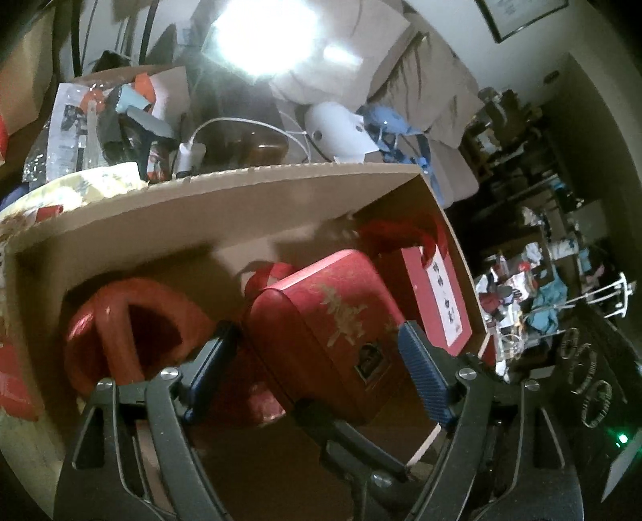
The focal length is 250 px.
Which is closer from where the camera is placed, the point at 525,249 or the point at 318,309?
the point at 318,309

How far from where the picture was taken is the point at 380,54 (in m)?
0.66

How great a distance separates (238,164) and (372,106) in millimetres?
695

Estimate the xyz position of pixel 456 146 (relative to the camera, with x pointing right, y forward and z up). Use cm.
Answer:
(102.5, 150.7, 83.7)

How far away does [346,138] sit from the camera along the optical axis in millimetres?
588

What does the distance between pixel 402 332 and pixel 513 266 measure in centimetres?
160.0

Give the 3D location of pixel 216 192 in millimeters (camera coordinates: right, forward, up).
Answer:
(-56, 125, 37)

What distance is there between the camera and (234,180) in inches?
5.13

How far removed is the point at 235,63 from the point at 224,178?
1.185ft

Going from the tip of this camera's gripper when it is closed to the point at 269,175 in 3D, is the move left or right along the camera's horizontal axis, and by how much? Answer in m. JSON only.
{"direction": "left", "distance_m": 0.030}

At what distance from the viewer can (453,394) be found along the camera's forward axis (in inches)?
2.64

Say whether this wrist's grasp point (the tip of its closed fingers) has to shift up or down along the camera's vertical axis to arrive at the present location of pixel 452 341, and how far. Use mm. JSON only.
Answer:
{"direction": "down", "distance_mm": 46}

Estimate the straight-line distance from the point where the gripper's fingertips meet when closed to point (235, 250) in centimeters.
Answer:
13.6

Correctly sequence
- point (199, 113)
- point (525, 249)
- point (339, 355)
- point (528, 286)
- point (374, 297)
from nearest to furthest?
point (339, 355)
point (374, 297)
point (199, 113)
point (528, 286)
point (525, 249)

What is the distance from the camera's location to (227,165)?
0.35 m

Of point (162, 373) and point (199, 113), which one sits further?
point (199, 113)

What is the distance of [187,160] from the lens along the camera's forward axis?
372mm

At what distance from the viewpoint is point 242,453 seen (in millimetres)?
162

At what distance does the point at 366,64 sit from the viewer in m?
0.66

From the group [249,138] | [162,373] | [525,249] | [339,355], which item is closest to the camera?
[162,373]

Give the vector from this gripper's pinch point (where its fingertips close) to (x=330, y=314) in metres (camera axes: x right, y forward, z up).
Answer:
(0.005, -0.026, 0.011)

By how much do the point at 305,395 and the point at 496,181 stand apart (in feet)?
13.49

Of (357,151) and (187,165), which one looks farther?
(357,151)

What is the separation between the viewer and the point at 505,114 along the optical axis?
164.3 centimetres

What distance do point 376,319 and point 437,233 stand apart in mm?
178

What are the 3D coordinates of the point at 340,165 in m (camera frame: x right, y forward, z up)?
(0.017, 0.186, 0.074)

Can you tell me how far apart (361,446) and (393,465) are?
0.61 inches
